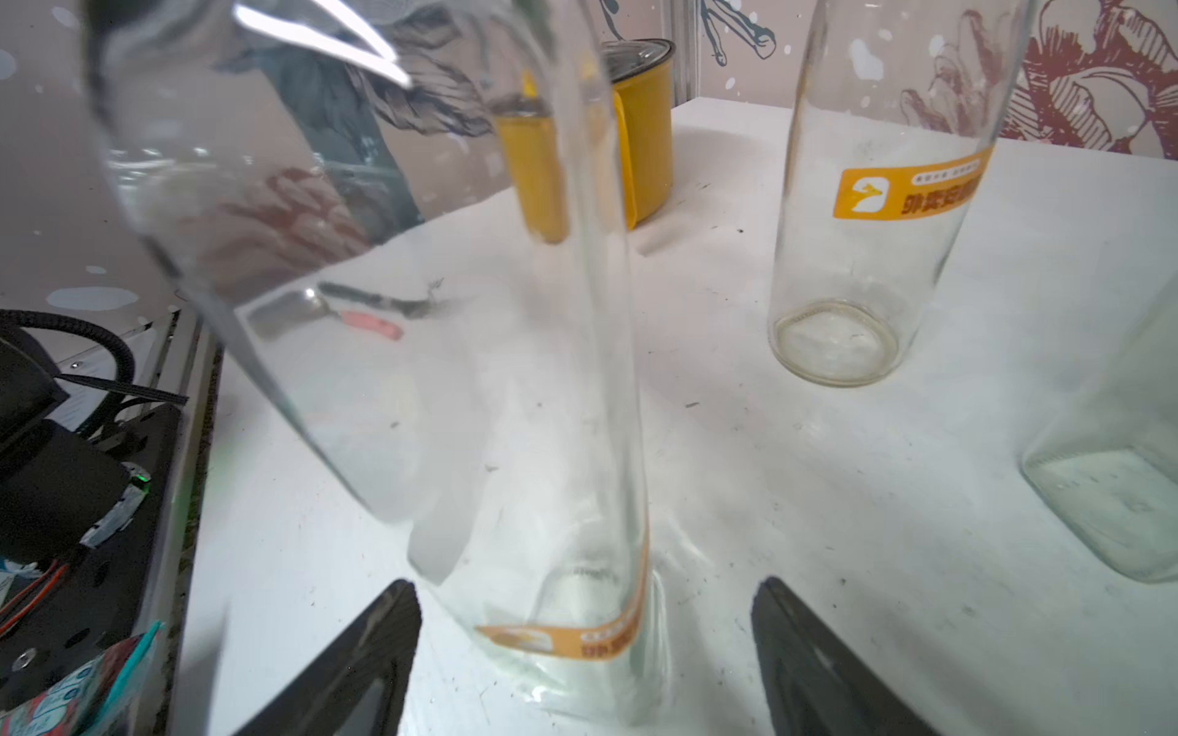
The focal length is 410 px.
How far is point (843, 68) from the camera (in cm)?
15.1
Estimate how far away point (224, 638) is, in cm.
20.8
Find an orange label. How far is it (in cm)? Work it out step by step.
Location: (905, 192)
Opposite edges: (910, 167), (919, 217)
Size in pixels = sqrt((919 - 910)^2 + (217 - 167)^2) = 51 px
Actual size ≈ 1.9 cm
Depth = focal length * actual size / size in pixels = 410 * 1.9 / 51 = 15.3 cm
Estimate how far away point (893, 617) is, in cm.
16.0
